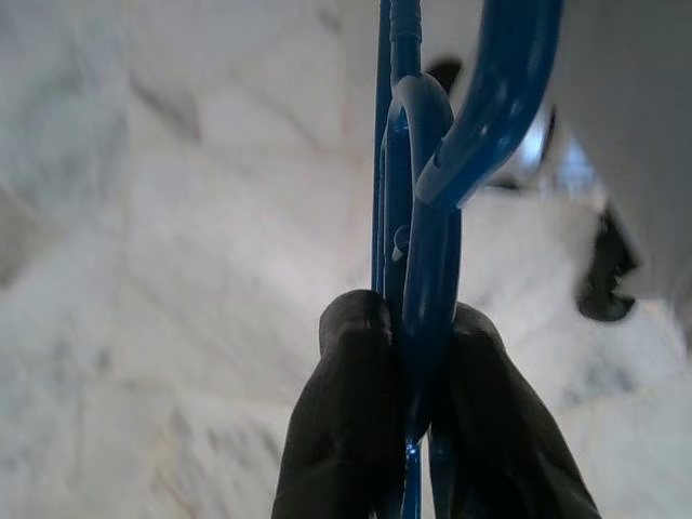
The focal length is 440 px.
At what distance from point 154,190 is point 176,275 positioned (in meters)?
0.13

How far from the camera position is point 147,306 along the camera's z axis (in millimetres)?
676

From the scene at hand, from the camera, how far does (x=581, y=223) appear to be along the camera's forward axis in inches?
23.19

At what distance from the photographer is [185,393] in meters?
0.72

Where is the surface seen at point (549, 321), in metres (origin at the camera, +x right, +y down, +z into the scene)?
(0.285, 0.086, 0.636)

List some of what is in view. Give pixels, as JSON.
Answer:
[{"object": "blue plastic hanger", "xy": [428, 216]}]

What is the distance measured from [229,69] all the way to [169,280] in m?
0.32

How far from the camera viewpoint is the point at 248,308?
66.4 cm

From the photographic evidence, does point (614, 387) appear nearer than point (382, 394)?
No

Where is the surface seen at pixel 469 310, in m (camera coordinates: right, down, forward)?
(0.021, 0.009, 0.081)

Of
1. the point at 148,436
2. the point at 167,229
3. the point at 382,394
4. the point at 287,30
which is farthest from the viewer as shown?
the point at 148,436

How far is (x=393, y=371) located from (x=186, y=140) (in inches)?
23.82

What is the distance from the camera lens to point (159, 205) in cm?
62.7

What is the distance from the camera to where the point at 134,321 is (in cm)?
68.7

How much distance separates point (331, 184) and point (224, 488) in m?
0.57

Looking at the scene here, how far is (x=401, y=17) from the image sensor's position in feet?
0.41

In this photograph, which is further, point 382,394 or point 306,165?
point 306,165

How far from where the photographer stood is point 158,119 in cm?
59.1
